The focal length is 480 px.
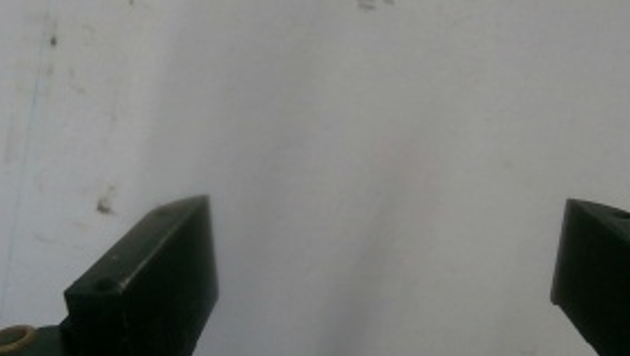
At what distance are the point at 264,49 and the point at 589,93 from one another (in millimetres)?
137

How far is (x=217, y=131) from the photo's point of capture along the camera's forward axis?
21.1 centimetres

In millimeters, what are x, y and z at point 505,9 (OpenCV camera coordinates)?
(79, -69, 199)

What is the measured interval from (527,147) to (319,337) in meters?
0.120

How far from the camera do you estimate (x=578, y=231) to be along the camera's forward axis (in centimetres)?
9.2

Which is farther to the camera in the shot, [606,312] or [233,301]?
[233,301]

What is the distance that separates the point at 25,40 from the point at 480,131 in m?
0.201

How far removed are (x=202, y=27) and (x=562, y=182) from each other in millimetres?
166

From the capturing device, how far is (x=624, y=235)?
0.261ft

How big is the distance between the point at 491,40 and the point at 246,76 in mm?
104

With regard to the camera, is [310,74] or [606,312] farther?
[310,74]

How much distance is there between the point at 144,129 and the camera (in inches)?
8.45

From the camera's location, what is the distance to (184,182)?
21.3cm

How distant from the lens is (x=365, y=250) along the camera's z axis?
20.4 cm

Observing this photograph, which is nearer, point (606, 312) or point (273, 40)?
point (606, 312)

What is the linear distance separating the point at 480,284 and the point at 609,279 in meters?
0.121

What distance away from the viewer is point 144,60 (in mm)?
214

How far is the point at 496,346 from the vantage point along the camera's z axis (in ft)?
0.651

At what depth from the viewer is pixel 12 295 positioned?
221 mm

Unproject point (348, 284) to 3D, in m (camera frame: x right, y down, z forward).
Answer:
(0.014, 0.046, 0.205)

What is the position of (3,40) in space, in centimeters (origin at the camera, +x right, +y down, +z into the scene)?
(-13.7, -6.0, 22.1)
